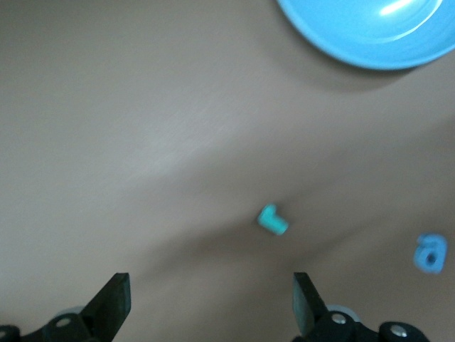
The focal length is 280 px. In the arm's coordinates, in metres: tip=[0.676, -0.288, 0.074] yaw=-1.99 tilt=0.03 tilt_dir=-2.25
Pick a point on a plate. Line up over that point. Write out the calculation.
Plate: at (379, 35)
Where the gripper would land: (215, 235)
Gap right in the image ≈ 0.146 m
Gap up in the image ≈ 0.170 m
Image right, in the arm's axes = (cos(yaw), sin(yaw)) = (cos(-1.99), sin(-1.99)) = (-0.407, -0.913)
Image up, in the arm's axes = (-sin(yaw), cos(yaw)) = (0.913, -0.407)
Move = gap right * image right + gap up * image up = 0.146 * (-0.407, -0.913) + 0.170 * (0.913, -0.407) = (0.096, -0.202) m
Goal = tip + move = (0.676, -0.288) + (0.096, -0.202) = (0.772, -0.490) m
Length of the move = sqrt(0.096^2 + (-0.202)^2) = 0.224 m
Lined up already (within 0.02 m)? 0.224 >= 0.02, so no
